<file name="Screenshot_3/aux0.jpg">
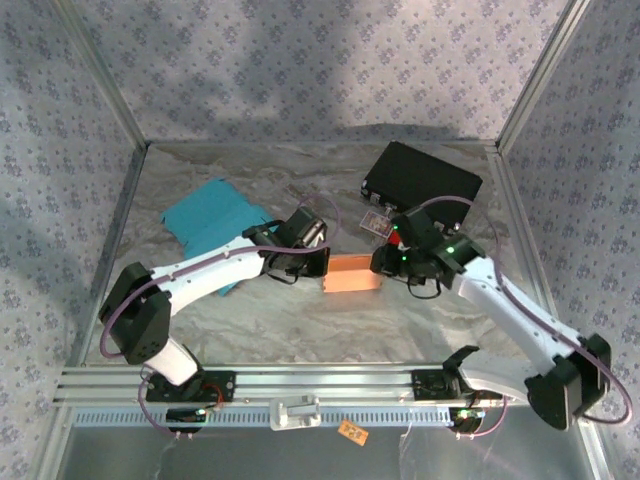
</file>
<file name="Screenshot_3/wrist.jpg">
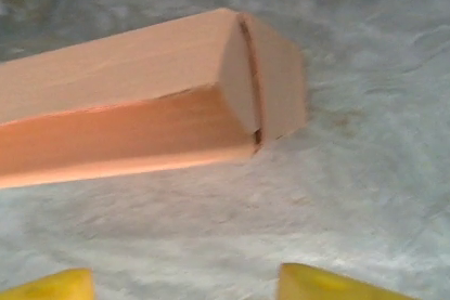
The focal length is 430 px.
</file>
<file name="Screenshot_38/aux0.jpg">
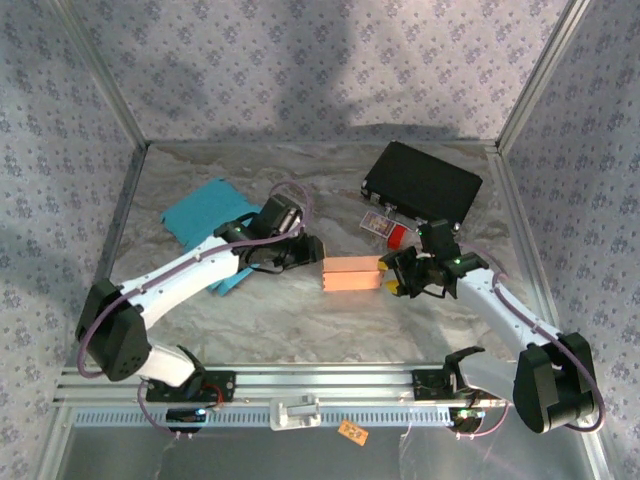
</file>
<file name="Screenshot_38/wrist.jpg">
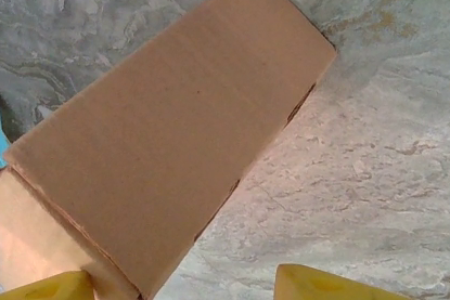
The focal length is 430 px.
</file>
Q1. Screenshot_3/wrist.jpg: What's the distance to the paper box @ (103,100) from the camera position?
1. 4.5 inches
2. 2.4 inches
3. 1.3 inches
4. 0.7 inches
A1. 1. 4.5 inches

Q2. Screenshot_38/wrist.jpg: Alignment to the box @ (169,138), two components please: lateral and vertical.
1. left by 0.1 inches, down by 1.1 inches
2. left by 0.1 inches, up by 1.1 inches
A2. 2. left by 0.1 inches, up by 1.1 inches

